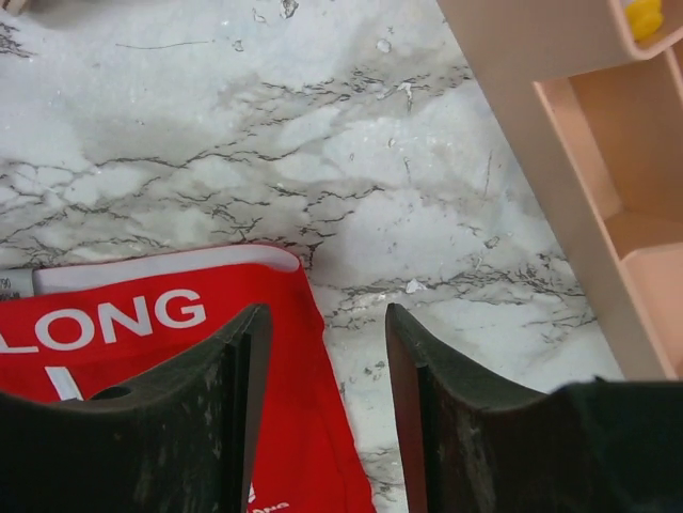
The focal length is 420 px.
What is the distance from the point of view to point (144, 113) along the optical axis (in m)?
0.172

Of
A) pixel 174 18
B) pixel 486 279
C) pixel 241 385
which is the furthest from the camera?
pixel 486 279

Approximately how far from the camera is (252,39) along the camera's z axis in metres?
0.169

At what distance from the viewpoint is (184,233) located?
0.188 meters

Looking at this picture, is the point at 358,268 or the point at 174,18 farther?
the point at 358,268

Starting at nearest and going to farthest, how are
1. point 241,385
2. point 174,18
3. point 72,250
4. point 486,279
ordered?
point 241,385 < point 174,18 < point 72,250 < point 486,279

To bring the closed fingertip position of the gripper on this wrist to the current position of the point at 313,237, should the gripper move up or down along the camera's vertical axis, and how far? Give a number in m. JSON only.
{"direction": "up", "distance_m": 0.030}

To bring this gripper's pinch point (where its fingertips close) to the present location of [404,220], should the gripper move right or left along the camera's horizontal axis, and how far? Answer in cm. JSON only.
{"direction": "right", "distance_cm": 3.4}

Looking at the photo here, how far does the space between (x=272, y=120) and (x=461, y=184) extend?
0.090m

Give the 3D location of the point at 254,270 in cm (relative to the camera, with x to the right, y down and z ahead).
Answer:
(-4.2, 0.5, 19.4)

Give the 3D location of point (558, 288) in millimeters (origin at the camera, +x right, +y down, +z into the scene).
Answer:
(111, 15, 215)

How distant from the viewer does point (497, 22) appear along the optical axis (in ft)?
0.466

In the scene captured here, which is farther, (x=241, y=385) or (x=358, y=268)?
(x=358, y=268)

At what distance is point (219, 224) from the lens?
0.188 m

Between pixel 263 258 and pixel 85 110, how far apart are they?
9.4 cm

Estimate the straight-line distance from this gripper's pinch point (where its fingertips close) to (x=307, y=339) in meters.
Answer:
0.062

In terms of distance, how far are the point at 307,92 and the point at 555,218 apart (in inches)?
4.99

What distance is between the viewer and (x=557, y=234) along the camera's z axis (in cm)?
20.3

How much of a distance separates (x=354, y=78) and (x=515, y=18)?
0.067m

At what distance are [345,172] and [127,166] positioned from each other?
0.093 m

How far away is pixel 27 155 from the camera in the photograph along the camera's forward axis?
0.172 m

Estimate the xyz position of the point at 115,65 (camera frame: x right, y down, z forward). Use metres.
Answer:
(-0.092, -0.078, 0.166)

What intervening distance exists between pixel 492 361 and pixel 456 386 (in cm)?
16.3

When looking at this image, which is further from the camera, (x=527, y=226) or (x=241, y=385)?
(x=527, y=226)

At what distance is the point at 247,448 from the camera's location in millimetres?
111

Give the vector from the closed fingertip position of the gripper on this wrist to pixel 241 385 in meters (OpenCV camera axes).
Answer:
(-0.020, 0.012, -0.044)

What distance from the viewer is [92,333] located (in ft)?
0.612
